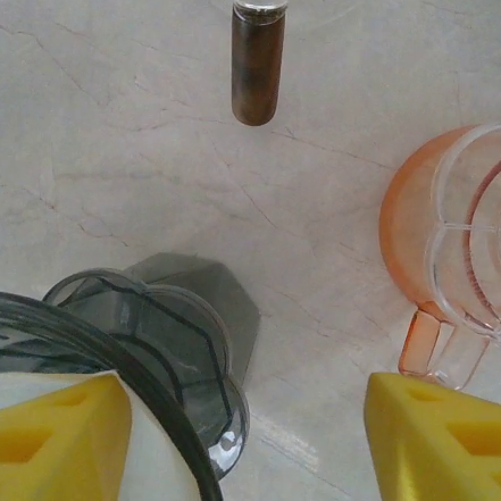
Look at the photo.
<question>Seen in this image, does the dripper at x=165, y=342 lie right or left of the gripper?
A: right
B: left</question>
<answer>B: left</answer>
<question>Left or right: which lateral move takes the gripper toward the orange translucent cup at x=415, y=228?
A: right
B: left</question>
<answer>A: right</answer>
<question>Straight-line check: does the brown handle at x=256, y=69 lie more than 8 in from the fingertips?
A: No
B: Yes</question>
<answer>A: No</answer>
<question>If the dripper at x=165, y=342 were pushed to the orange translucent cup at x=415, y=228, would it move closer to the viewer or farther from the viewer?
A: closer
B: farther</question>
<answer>B: farther</answer>
